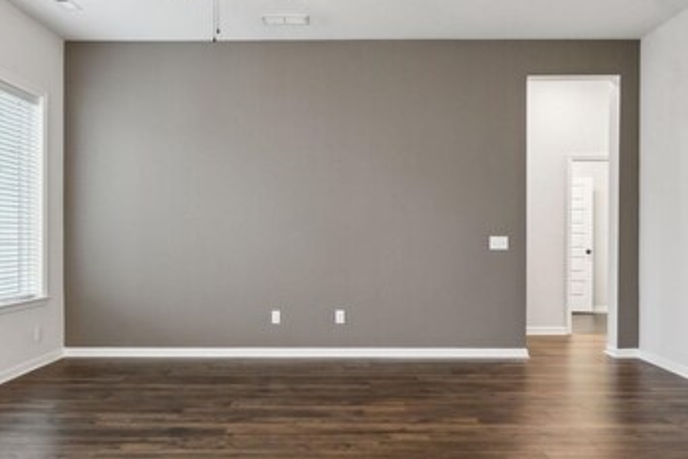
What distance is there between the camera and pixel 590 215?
916 cm

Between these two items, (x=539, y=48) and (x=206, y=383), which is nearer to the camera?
(x=206, y=383)

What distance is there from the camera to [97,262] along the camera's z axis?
5.87 metres

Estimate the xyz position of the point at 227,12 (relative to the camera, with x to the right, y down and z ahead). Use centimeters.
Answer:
(-98, -182, 515)

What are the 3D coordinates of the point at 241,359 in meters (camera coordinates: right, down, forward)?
(-0.98, 1.25, 5.72)

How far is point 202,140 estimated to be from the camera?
5.92m

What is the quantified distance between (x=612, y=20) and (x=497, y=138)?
139 cm

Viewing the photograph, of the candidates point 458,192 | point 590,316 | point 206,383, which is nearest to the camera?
point 206,383

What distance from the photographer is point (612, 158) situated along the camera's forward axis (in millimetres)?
5971

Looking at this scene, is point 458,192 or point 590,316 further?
point 590,316

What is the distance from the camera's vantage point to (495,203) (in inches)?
231

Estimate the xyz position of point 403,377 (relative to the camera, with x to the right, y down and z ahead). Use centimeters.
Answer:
(49, 124, 499)

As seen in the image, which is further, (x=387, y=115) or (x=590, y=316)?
(x=590, y=316)

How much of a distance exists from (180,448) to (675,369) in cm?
419

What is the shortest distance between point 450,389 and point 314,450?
1.69 m

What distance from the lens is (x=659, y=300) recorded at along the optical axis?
17.9ft

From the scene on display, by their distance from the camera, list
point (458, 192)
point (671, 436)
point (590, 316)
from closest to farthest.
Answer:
1. point (671, 436)
2. point (458, 192)
3. point (590, 316)

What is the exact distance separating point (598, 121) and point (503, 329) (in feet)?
11.5

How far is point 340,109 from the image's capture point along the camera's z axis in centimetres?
591

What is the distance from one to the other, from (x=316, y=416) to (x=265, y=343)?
211cm

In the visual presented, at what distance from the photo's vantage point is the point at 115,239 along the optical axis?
19.3ft

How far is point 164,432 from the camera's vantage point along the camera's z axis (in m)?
3.51

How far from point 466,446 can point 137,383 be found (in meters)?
2.76
